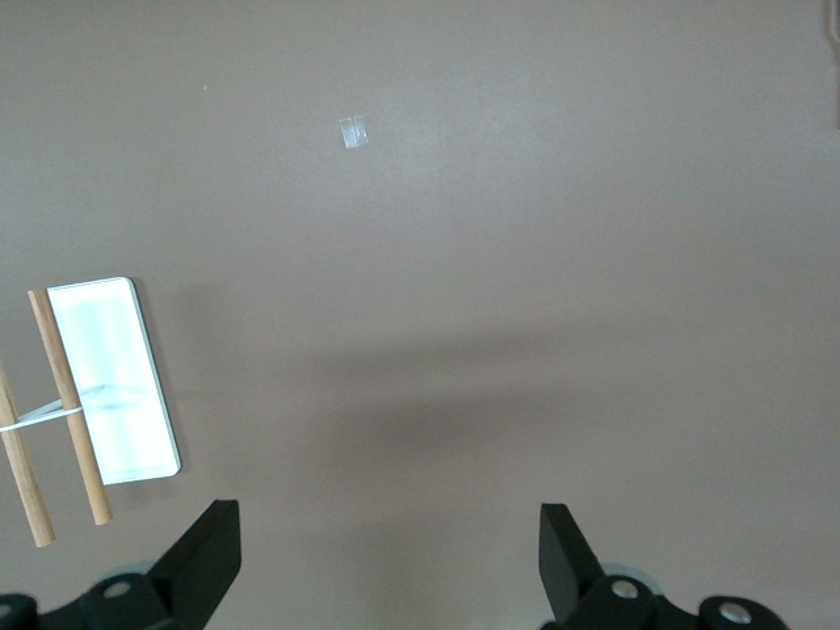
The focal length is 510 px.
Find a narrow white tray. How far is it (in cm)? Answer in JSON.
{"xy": [97, 314], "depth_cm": 57.9}
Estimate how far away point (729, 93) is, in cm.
51.5
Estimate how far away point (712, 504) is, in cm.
59.4
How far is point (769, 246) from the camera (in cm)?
54.0
